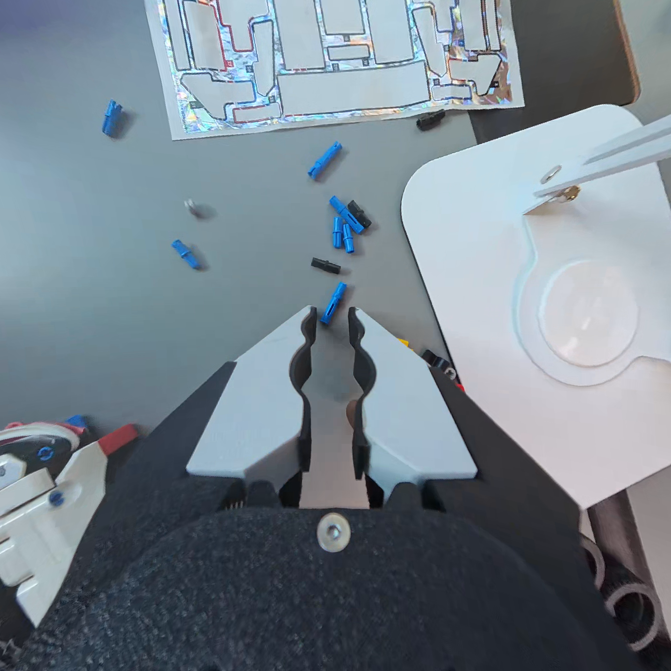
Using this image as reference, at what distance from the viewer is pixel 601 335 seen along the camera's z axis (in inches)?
6.46

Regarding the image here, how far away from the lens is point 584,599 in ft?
0.15

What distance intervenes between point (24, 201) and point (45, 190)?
0.01 m

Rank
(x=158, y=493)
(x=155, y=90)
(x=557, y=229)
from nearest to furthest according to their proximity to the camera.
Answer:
(x=158, y=493), (x=155, y=90), (x=557, y=229)

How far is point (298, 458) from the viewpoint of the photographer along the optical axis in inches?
2.83

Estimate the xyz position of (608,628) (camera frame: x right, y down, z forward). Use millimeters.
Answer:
(41, 44, 43)

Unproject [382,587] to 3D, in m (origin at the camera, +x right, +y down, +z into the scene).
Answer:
(0.007, 0.039, 0.043)

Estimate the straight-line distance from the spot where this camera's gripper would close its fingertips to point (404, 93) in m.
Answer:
0.13

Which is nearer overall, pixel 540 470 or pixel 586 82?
pixel 540 470

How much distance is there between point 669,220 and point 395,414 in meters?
0.24

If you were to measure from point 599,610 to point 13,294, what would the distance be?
230mm

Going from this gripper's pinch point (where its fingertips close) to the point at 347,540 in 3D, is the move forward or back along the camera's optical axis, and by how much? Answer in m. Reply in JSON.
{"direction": "back", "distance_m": 0.103}

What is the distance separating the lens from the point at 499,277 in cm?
16.5

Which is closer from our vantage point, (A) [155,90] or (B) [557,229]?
(A) [155,90]

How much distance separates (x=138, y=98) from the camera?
0.473 feet

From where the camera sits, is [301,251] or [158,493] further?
[301,251]

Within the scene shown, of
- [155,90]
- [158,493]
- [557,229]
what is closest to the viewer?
[158,493]

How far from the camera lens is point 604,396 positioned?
17.4 cm

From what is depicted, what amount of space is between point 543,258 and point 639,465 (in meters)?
0.15

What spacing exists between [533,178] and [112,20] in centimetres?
24.0

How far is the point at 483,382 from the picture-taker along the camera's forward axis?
165 mm

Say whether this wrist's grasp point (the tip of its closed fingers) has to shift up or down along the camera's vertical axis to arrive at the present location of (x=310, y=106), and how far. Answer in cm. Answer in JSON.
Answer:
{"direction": "up", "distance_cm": 11.1}

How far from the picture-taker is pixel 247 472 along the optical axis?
6.3 centimetres

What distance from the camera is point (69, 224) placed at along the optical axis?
141mm

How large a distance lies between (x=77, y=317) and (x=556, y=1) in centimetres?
32.7

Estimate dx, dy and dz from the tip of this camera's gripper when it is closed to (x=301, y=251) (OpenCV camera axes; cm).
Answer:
(-1.9, -3.2, 0.3)

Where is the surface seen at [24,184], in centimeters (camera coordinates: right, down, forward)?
(-15.3, -7.4, 13.9)
